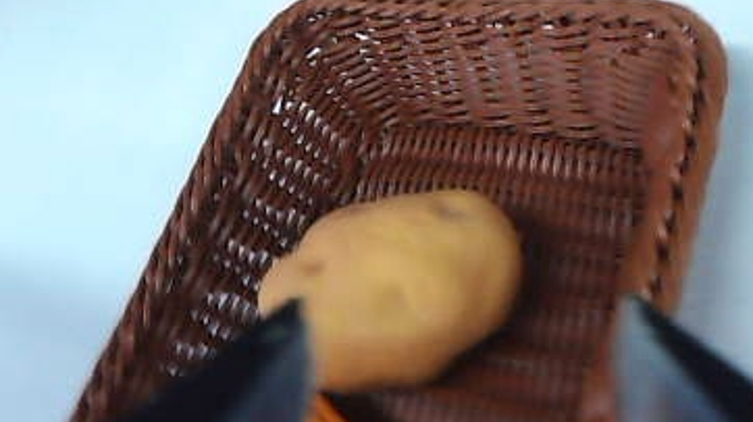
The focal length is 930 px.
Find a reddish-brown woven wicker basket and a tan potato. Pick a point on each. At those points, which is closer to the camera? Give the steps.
Reddish-brown woven wicker basket: pixel (570, 111), depth ≈ 37.1 cm
Tan potato: pixel (400, 279), depth ≈ 30.2 cm
Depths: 30.2 < 37.1
Closer: tan potato
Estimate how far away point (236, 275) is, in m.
0.366
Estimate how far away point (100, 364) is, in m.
0.329
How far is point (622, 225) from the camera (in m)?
0.354
